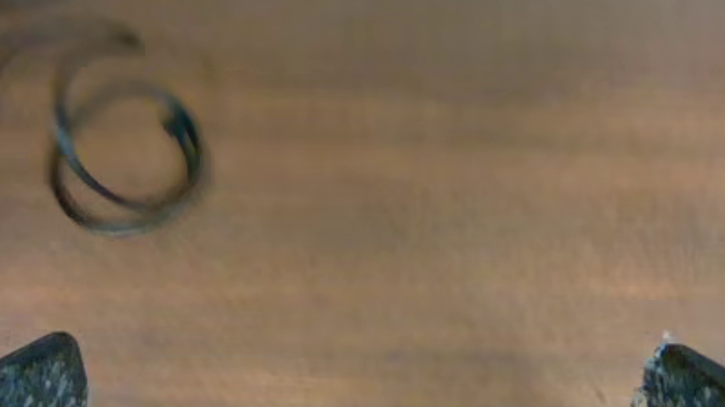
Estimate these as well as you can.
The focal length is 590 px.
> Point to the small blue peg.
I don't see any small blue peg in this image.
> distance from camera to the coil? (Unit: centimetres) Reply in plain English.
Somewhere near 45.6 cm.
